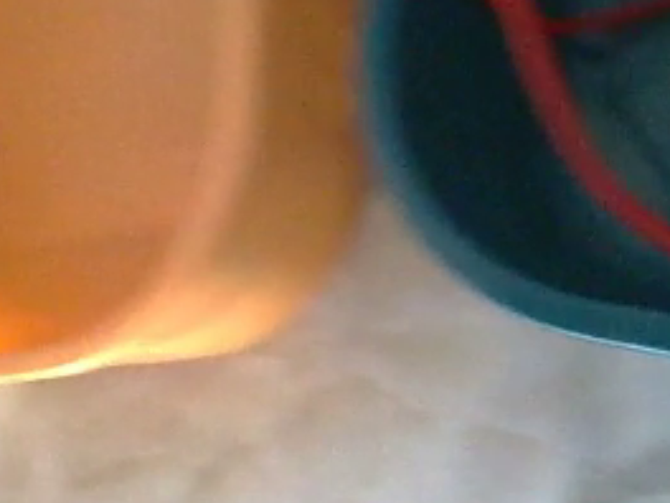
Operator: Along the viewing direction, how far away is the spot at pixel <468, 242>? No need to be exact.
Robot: 15 cm from the camera.
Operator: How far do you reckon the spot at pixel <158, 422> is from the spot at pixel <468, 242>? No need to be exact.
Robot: They're about 13 cm apart.
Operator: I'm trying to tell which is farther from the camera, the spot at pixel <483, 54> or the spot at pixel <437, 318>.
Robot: I'd go with the spot at pixel <437, 318>.
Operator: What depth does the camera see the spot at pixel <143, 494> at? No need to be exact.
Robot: It's 25 cm away.
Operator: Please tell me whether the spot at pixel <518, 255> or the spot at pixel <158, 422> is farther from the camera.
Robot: My answer is the spot at pixel <158, 422>.
